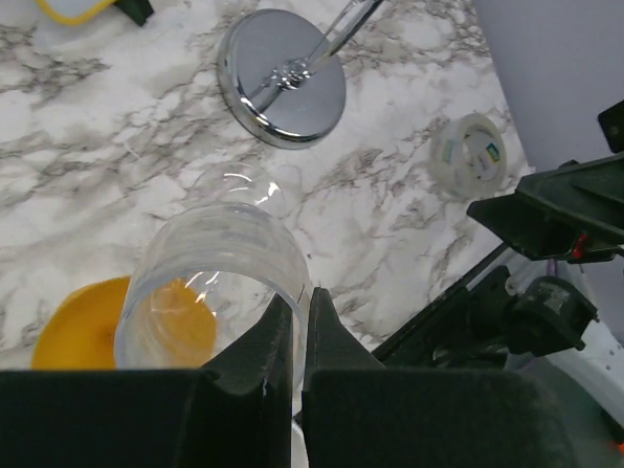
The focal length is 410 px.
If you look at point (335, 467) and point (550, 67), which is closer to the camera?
point (335, 467)

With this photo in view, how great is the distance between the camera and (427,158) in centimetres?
55.8

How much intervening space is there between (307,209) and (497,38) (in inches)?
18.75

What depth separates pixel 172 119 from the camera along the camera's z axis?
15.27 inches

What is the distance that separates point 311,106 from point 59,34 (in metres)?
0.23

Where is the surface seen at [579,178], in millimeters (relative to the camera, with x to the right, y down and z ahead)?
(189, -39, 283)

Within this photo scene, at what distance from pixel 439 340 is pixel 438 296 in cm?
5.8

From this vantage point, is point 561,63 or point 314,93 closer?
point 314,93

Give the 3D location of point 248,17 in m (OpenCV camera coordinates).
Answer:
(-0.063, -0.216, 0.414)

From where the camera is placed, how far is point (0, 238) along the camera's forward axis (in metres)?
0.31

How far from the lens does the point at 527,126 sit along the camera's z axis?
69.4 centimetres

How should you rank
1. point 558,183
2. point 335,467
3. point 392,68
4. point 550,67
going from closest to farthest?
point 335,467 < point 558,183 < point 392,68 < point 550,67

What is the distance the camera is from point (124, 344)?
135mm

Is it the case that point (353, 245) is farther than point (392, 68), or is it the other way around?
point (392, 68)

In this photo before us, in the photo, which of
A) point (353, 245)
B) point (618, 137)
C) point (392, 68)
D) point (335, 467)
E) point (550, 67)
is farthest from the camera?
point (550, 67)

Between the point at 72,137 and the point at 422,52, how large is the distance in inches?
17.83

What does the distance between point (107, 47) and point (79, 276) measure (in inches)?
7.88

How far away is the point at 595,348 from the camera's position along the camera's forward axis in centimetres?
43.8

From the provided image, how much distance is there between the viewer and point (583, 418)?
69.4cm

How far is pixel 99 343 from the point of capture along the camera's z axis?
13.09 inches

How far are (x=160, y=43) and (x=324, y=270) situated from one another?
0.28m

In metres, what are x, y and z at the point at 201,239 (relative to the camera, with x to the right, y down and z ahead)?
(-0.038, 0.002, 0.144)

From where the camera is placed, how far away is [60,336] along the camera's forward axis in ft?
1.05
